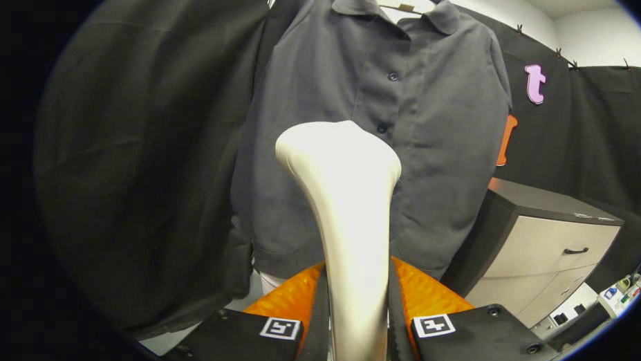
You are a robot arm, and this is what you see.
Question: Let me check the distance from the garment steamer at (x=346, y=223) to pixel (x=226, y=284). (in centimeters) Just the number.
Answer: 141.6

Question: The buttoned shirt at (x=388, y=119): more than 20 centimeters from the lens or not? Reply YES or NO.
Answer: YES.

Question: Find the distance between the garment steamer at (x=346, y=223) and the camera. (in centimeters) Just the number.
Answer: 12.0

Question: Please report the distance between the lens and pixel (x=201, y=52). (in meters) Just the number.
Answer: 0.678

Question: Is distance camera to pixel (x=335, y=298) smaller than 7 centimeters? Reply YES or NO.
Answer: NO.

